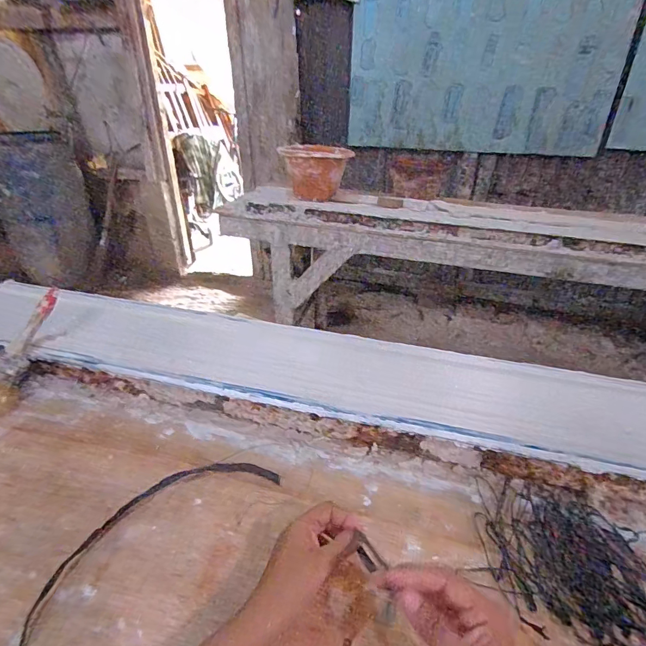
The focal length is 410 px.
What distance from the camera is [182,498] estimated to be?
47.6 cm

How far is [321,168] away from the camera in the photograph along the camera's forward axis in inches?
52.63

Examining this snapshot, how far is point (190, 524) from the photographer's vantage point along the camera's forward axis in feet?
1.47

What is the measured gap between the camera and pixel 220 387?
0.57 metres

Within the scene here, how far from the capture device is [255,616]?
1.103 feet

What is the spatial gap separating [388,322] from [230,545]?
202.9 centimetres

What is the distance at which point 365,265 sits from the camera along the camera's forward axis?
235.0 centimetres

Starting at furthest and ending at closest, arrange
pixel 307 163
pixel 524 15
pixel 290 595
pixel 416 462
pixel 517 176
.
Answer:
pixel 517 176
pixel 524 15
pixel 307 163
pixel 416 462
pixel 290 595

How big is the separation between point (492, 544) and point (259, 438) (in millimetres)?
310

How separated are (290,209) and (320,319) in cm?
101.0

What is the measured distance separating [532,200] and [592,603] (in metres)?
2.06

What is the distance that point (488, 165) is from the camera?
6.571ft

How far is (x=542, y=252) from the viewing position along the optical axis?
1.25 meters

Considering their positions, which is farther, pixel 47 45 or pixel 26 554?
pixel 47 45

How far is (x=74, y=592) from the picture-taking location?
1.263 feet

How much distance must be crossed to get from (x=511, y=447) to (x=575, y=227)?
1.15 m

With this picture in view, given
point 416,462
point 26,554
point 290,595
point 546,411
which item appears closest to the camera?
point 290,595

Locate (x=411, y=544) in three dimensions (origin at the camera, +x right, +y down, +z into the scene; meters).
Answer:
(0.097, 0.241, 0.439)

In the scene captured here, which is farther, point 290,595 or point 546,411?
point 546,411

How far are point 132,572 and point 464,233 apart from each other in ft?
4.03

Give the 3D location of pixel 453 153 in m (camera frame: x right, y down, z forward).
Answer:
(0.641, -0.828, 1.991)

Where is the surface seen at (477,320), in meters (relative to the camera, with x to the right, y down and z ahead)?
(0.881, -0.016, 2.317)

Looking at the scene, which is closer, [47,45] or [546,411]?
[546,411]
